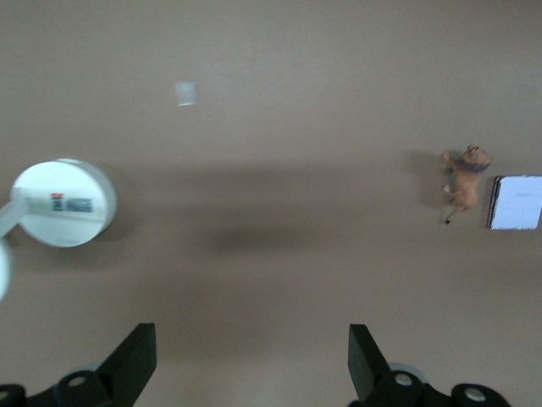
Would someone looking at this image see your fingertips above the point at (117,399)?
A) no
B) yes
B
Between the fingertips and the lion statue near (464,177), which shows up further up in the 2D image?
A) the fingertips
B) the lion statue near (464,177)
B
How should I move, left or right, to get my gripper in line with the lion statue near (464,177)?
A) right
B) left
A
